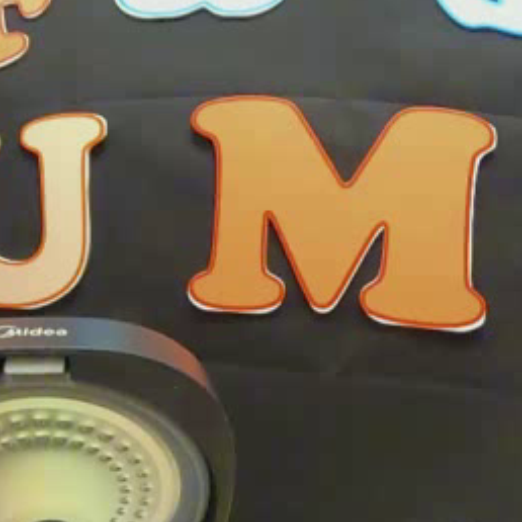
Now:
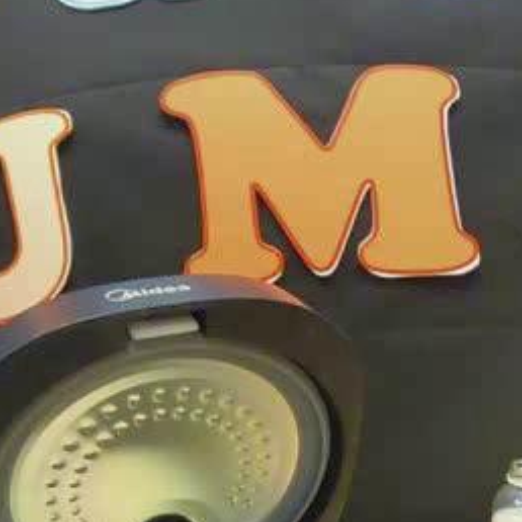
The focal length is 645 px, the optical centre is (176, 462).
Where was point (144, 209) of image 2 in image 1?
[162, 221]
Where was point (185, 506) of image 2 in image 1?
[73, 518]
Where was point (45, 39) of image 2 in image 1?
[99, 42]
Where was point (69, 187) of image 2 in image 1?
[97, 190]
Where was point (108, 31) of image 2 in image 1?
[159, 41]
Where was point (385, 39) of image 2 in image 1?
[431, 79]
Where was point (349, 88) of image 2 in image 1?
[380, 126]
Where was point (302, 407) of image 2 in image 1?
[179, 454]
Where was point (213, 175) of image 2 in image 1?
[230, 198]
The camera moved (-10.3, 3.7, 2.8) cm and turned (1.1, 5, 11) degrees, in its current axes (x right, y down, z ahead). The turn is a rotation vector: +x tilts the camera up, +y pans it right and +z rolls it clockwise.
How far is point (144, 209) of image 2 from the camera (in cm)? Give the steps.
In image 1: (162, 221)
Lens distortion: too large to triangulate
Estimated depth ≈ 72.5 cm
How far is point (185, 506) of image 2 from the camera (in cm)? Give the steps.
In image 1: (73, 518)
Lens distortion: too large to triangulate
Estimated depth ≈ 39.2 cm
